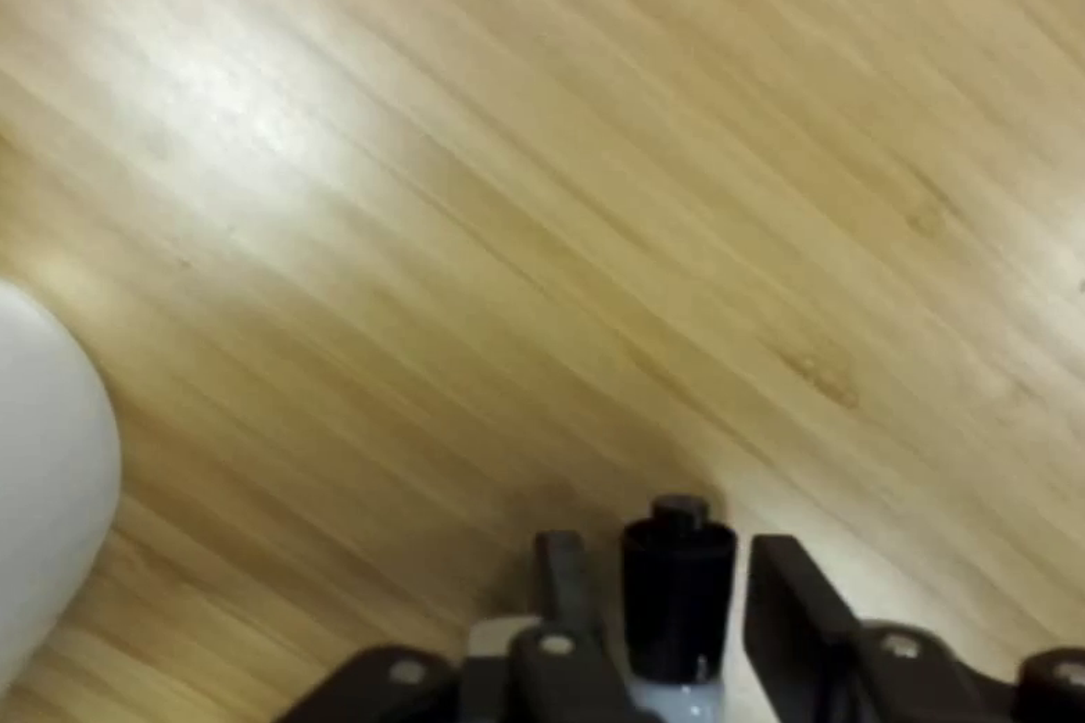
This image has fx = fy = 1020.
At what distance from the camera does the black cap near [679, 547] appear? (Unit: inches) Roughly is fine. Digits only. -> 6
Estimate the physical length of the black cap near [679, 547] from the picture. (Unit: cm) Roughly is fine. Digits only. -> 3
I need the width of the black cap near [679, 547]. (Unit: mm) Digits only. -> 17
